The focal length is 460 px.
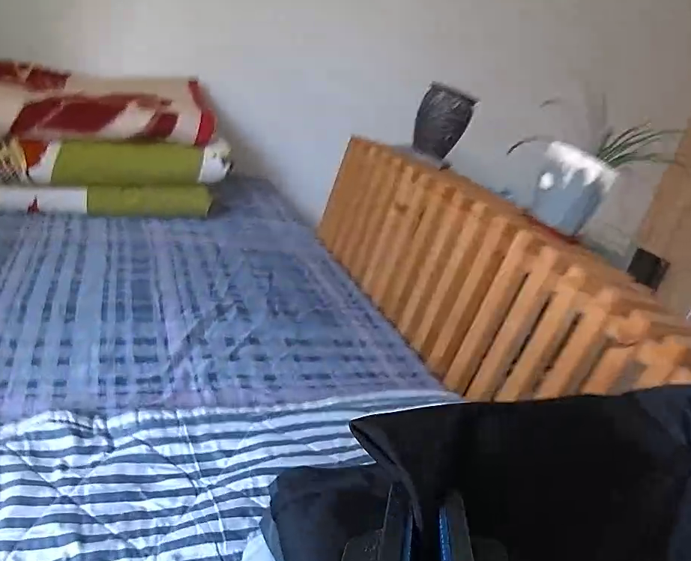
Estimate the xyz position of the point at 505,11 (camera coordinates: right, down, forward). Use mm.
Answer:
(547, -1084, 1513)

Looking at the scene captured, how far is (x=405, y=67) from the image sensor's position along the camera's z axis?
4.908ft

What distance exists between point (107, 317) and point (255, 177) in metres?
0.95

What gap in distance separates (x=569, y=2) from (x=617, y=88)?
1.940 feet

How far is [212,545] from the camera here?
0.35 metres

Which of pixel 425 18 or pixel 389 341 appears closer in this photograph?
pixel 389 341

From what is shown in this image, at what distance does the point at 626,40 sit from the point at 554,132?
70.0 cm

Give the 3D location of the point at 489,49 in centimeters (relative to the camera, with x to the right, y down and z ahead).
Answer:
(50.1, -92.4, 157.8)

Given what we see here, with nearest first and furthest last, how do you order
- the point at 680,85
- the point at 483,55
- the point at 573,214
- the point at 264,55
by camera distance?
the point at 573,214 → the point at 264,55 → the point at 483,55 → the point at 680,85

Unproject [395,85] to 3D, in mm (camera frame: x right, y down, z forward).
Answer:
(145, -687, 1516)

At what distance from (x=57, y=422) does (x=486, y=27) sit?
1.76 meters

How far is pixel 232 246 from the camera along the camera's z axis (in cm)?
96.1

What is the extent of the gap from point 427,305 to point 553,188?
28.7cm

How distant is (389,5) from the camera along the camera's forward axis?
1.36 meters

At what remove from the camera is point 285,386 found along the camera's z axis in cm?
59.9

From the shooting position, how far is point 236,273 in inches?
33.91

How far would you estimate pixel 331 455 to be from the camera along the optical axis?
504mm

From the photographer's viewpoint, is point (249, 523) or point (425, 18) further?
point (425, 18)

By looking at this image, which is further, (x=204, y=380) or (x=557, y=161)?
(x=557, y=161)

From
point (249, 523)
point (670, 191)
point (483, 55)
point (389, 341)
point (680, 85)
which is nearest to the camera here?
point (249, 523)

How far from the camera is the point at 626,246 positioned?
256.7 centimetres

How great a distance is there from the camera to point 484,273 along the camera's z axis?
25.76 inches

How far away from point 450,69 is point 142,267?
1302mm
